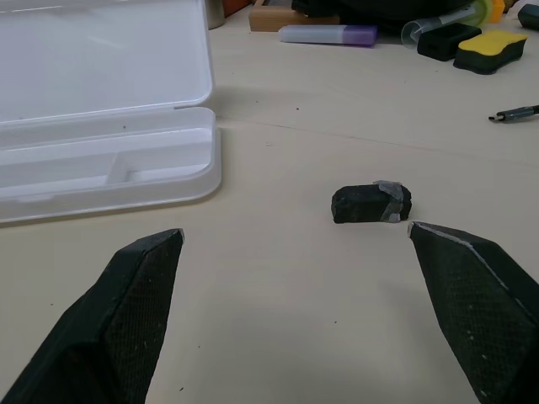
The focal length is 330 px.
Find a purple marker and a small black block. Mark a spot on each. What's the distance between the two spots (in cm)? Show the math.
Purple marker: at (326, 34), depth ≈ 38.8 cm
Small black block: at (372, 204), depth ≈ 17.2 cm
Difference across the image ≈ 19.8 cm
Depth difference = 38.8 - 17.2 = 21.6 cm
Distance = sqrt(difference across the image^2 + depth difference^2) = sqrt(19.8^2 + 21.6^2) = 29.3 cm
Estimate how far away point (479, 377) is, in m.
0.069
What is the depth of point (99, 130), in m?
0.261
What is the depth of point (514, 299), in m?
0.061
